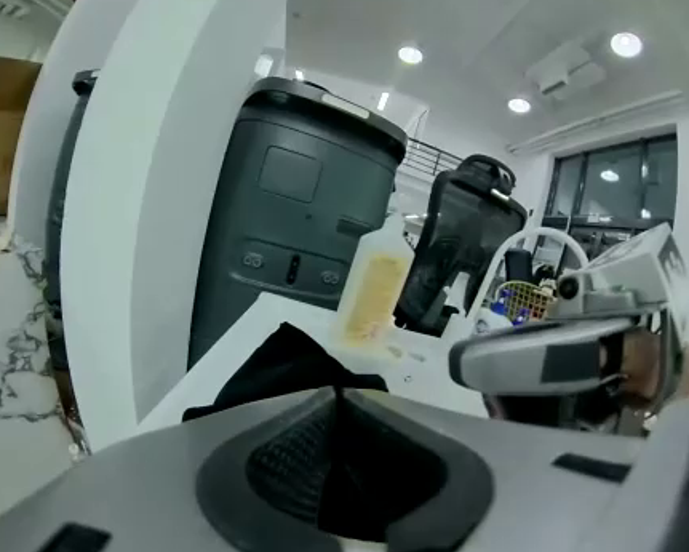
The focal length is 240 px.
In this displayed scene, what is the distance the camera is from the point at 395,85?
181.75 inches

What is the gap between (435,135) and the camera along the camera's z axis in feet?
16.554

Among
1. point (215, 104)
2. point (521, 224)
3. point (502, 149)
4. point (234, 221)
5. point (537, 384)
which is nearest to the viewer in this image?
point (537, 384)

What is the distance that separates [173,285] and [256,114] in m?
0.492

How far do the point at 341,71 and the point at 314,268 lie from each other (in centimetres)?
603.6

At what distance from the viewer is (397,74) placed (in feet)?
14.226

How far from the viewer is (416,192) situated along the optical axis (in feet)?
16.865

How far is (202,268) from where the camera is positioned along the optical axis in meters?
0.613

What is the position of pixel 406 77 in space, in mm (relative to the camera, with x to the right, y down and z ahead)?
(1415, -4390, 4359)

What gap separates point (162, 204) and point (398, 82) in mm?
6162

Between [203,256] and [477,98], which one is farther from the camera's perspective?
[477,98]

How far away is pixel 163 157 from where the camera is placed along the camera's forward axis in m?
0.314

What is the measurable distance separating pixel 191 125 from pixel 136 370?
1.590 ft

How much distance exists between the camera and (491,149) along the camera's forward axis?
5143 mm

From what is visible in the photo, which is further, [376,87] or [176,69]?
[376,87]

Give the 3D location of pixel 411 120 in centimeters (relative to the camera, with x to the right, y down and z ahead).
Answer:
(160.4, -365.1, 499.9)

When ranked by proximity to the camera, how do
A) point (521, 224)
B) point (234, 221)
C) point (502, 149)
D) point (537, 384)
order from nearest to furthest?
point (537, 384) → point (234, 221) → point (521, 224) → point (502, 149)

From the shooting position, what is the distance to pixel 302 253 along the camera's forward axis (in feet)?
2.184

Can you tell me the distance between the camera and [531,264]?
1449mm

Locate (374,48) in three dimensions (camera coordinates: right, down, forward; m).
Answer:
(0.661, -4.665, 3.824)

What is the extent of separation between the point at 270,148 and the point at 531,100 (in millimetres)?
6211

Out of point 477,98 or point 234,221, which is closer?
point 234,221

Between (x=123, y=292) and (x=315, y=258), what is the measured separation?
46.9 centimetres
